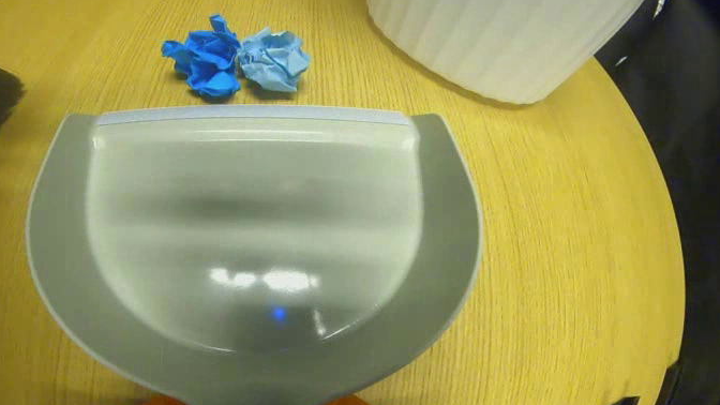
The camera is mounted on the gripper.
Between the point at [455, 114] and the point at [401, 264], the nearer to the camera turns out to be the point at [401, 264].
The photo places the dustpan at [254, 230] at a depth of 15.0 centimeters.
The camera sees the point at [494, 86] at a depth of 23.6 centimeters.
